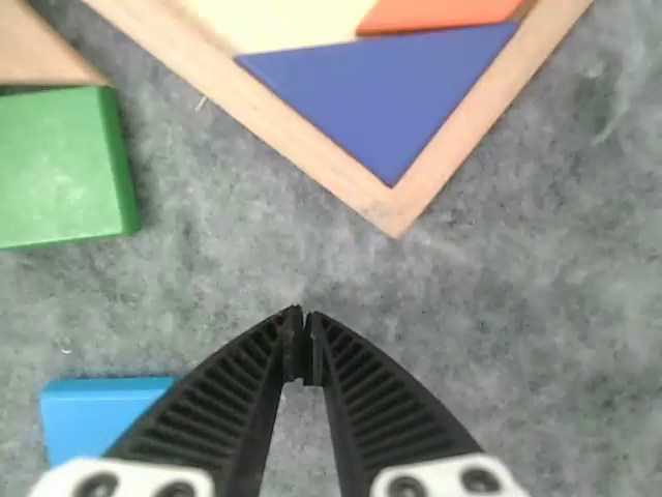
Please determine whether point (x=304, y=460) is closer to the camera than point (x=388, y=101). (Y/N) N.
